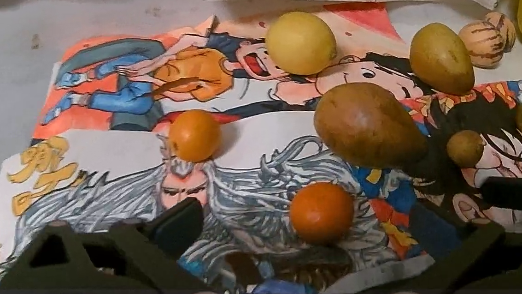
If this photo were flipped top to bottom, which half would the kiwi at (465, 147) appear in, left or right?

right

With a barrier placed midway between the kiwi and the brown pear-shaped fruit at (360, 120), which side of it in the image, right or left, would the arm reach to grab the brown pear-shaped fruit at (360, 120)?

left

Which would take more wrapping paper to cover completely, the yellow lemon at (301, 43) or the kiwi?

the yellow lemon

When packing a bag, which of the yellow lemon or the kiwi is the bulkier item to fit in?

the yellow lemon

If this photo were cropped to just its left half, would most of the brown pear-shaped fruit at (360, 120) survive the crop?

no

